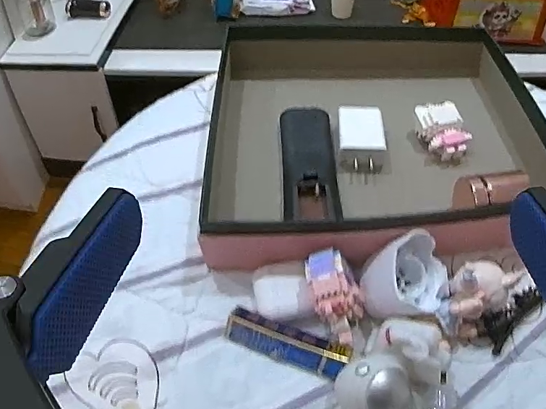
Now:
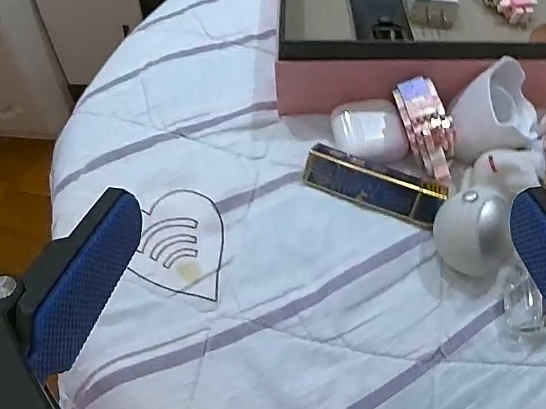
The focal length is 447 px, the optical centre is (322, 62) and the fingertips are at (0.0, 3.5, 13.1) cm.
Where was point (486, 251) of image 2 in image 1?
out of view
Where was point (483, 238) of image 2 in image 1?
[373, 401]
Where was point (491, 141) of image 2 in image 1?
[394, 309]
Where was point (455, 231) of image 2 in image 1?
[349, 394]
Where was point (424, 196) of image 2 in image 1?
[328, 359]
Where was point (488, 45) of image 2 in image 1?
[397, 218]
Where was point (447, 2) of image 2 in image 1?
[374, 149]
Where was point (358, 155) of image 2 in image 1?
[273, 317]
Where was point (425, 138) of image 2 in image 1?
[328, 312]
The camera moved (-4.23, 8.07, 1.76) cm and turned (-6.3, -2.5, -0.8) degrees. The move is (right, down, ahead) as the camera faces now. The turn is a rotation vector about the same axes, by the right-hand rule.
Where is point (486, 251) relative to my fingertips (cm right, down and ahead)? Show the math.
Same point in image 1: out of view, so can't triangulate
Depth by eye ≈ 18.9 cm
Right of the camera ≈ 7.8 cm
Down from the camera ≈ 9.0 cm
From the fingertips = (right, down, depth) - fingertips = (7.8, 9.0, 18.9) - (0.0, 3.5, 13.1) = (7.8, 5.5, 5.8) cm
If I closed now, would that point be between the fingertips? no
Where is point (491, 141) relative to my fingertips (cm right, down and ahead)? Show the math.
Same point in image 1: (394, 309)
Lens distortion: too large to triangulate
Depth by eye ≈ 23.8 cm
Right of the camera ≈ 9.6 cm
Down from the camera ≈ 4.4 cm
From the fingertips = (right, down, depth) - fingertips = (9.6, 4.4, 23.8) - (0.0, 3.5, 13.1) = (9.6, 0.9, 10.7) cm
If I closed now, would that point be between the fingertips? no
